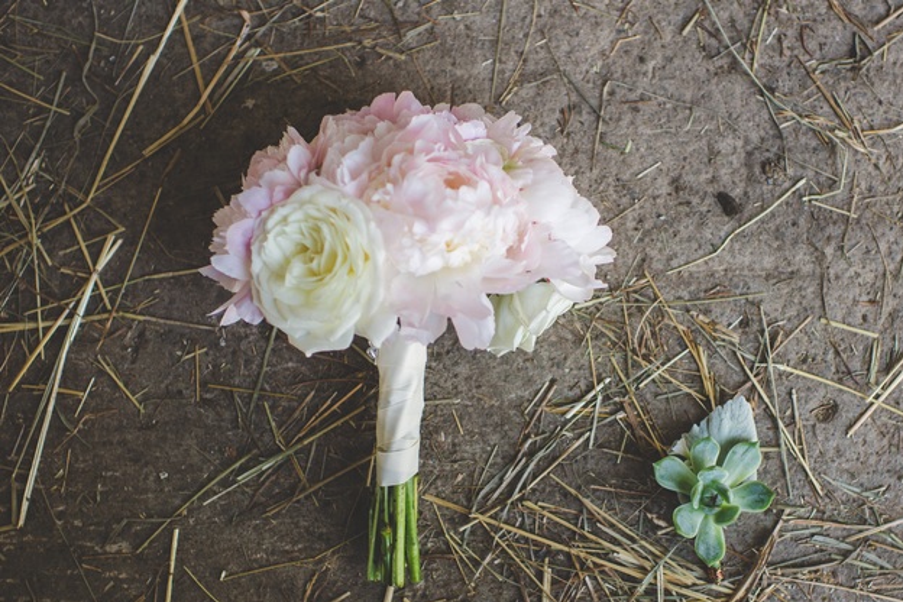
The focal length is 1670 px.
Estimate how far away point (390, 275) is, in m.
0.830
